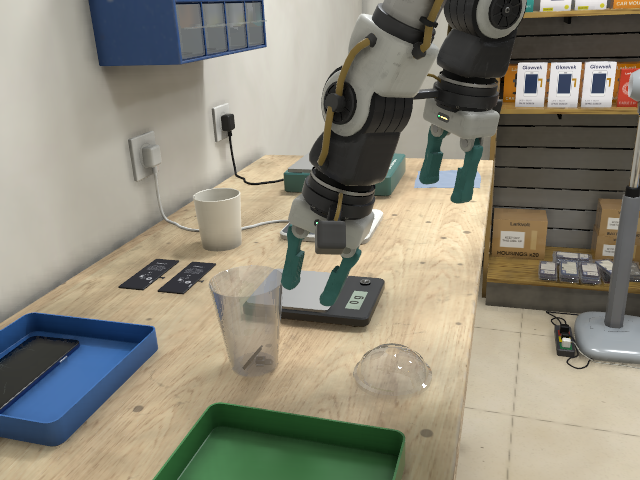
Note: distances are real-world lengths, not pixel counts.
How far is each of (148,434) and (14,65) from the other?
1.920 feet

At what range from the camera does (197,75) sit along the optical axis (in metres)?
1.403

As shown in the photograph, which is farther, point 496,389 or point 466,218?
point 496,389

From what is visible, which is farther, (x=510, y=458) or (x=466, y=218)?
(x=510, y=458)

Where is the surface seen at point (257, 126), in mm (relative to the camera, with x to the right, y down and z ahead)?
(-181, -328, 1761)

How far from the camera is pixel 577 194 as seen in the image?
2889 mm

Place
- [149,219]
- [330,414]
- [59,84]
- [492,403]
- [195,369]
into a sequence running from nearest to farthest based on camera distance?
[330,414] < [195,369] < [59,84] < [149,219] < [492,403]

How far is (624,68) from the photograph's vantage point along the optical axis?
100.50 inches

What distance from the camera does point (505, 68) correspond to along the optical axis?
62.4 centimetres

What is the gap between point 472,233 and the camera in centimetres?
111.7

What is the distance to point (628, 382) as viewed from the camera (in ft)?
7.128

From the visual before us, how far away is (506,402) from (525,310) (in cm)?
70.9

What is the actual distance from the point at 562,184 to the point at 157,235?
2268mm

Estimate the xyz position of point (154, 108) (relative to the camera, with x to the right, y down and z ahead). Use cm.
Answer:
(-33.7, -26.8, 124.0)

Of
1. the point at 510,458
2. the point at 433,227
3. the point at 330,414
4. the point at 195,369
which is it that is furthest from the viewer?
the point at 510,458

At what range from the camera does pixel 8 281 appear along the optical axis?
897 millimetres

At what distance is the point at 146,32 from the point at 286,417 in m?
0.715

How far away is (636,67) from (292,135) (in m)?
1.536

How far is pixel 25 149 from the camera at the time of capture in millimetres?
913

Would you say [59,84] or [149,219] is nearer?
[59,84]

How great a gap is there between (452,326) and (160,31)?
66.8 cm

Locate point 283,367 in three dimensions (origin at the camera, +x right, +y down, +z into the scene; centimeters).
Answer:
(-4.4, 15.3, 72.9)

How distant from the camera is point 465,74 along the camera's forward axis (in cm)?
61.3
